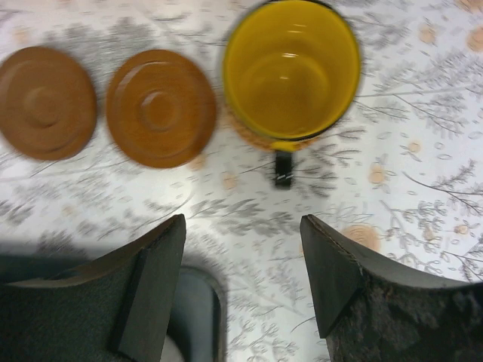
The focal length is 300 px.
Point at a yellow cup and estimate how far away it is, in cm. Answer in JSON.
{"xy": [290, 72], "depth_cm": 26.2}
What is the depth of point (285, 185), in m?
0.204
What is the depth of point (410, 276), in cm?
7.1
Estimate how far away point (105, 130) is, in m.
0.288
